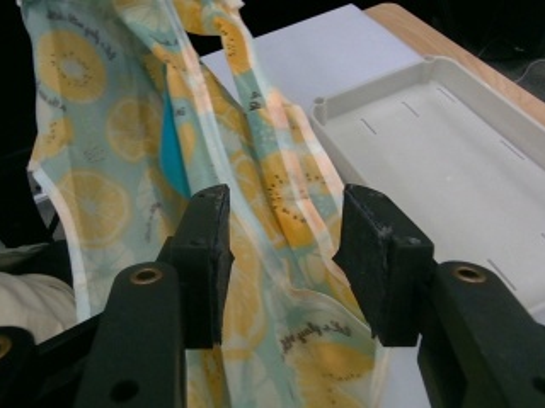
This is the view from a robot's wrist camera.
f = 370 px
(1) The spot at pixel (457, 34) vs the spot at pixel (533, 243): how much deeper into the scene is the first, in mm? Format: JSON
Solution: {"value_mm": 1172}
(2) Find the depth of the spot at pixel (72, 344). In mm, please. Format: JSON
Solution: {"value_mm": 63}
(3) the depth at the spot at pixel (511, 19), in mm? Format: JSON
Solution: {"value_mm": 1443}
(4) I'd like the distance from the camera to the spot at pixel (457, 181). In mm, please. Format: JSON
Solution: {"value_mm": 419}
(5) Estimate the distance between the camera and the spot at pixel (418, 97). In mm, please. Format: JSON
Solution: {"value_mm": 505}
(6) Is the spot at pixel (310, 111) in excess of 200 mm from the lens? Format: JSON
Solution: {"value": true}
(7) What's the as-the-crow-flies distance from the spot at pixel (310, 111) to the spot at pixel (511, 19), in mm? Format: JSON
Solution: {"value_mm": 1442}
